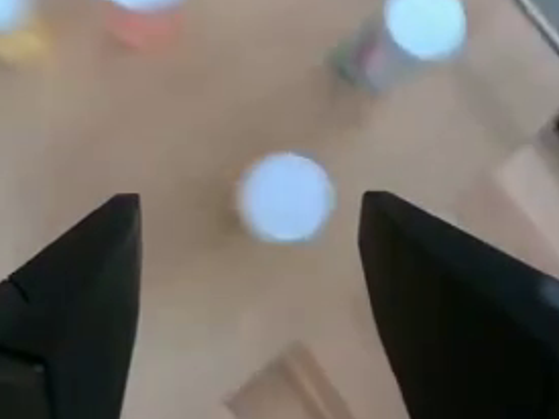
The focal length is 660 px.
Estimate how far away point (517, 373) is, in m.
0.066
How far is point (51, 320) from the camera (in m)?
0.064
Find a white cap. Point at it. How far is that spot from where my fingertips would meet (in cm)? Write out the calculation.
Where the fingertips would meet: pixel (267, 228), depth ≈ 10.9 cm
White cap: pixel (285, 190), depth ≈ 20.0 cm
Ahead = object depth - fingertip depth = 20.0 - 10.9 = 9.1 cm
Right of the fingertips ≈ 1.4 cm
Down from the fingertips ≈ 0.4 cm
Total distance = √(ahead² + right² + down²) = √(9.1² + 1.4² + 0.4²) = 9.2 cm
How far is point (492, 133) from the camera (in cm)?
27.3
